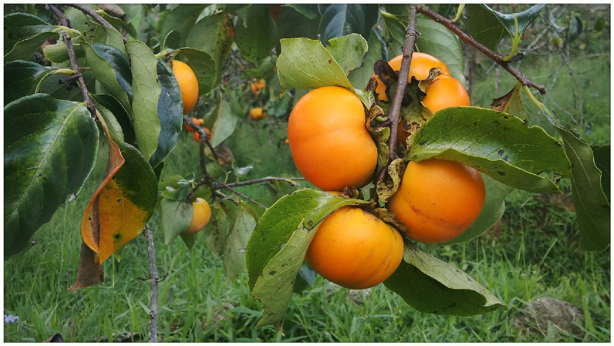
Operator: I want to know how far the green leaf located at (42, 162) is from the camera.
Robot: Depth: 57.9 cm.
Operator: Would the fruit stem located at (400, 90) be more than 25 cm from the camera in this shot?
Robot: Yes
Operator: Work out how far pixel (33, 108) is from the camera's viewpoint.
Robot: Roughly 59.1 cm.
